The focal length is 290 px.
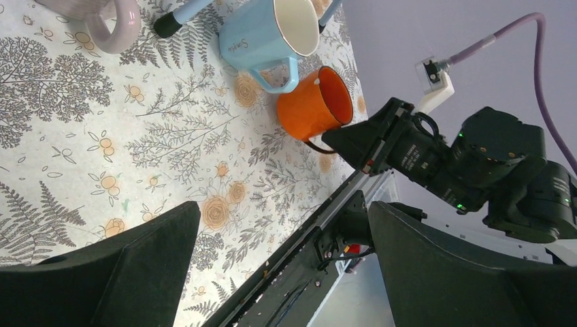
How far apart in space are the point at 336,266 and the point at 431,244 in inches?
20.20

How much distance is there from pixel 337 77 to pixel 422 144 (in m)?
0.167

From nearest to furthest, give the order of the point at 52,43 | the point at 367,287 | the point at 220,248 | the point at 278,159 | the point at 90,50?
1. the point at 52,43
2. the point at 90,50
3. the point at 220,248
4. the point at 278,159
5. the point at 367,287

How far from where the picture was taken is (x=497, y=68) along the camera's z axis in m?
0.592

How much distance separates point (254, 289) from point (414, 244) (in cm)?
35.9

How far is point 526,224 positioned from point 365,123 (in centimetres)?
20.1

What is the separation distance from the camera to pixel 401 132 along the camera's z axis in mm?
339

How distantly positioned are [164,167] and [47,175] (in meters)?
0.101

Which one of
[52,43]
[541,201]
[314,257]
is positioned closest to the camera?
[52,43]

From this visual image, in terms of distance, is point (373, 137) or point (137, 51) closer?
point (137, 51)

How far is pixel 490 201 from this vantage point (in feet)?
1.053

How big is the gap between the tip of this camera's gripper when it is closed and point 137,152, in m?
0.213

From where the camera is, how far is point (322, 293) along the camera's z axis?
525 millimetres

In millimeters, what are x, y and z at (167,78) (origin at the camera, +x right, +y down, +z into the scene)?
(-136, -97, 322)

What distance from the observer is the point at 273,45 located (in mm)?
319

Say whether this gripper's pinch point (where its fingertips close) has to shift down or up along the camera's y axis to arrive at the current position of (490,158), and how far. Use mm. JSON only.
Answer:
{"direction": "up", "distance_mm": 26}

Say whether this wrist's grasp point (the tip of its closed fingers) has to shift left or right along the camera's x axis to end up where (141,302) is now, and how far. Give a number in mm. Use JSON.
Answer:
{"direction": "left", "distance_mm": 44}

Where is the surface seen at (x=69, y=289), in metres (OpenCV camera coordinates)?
(-0.046, 0.026, 0.060)

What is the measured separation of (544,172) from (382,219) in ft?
0.928

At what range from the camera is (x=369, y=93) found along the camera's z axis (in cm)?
76.6

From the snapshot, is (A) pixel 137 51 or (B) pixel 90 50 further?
(A) pixel 137 51

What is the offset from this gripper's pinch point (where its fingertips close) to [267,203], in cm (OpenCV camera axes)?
(-3.2, 3.6, 28.7)

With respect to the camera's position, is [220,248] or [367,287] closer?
[220,248]

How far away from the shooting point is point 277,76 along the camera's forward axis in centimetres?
46.6

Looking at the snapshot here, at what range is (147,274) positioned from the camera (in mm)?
94

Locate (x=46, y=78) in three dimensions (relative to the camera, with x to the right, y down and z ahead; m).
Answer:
(-0.202, -0.073, 0.240)

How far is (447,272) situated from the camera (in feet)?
0.254
